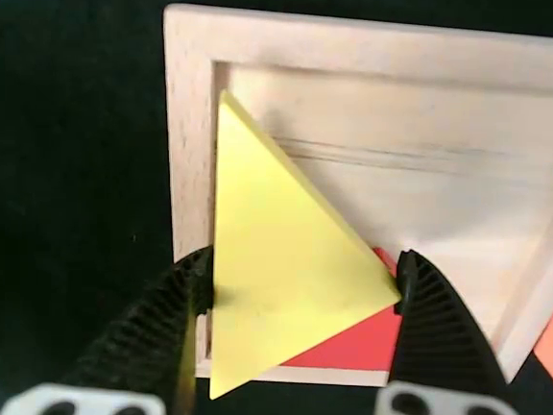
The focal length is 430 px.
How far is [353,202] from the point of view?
0.133m

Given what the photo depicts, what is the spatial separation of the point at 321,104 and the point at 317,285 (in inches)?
1.92

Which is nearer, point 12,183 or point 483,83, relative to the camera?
point 483,83

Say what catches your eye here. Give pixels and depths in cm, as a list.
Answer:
- yellow triangle (281, 265): 11.5 cm
- wooden tray (357, 36): 10.3 cm

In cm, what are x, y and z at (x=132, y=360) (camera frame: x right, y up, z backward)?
(-2.9, -3.1, -8.8)

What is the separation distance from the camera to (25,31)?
0.108m

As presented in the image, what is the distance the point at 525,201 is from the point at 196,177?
0.097 m

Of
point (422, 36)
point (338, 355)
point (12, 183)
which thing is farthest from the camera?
point (338, 355)

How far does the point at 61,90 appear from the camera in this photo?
11.5 centimetres

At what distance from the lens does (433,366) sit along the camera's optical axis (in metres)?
0.085

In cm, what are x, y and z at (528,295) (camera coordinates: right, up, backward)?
(8.4, -2.9, -14.7)

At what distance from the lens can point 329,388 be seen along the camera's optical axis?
0.182m

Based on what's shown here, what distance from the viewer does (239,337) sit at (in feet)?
0.427

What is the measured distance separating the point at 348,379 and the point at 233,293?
0.078 m

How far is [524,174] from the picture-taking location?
125 mm

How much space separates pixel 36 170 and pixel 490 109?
0.128 meters

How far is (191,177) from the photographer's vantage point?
12.4 cm

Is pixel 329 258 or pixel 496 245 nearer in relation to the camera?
pixel 329 258
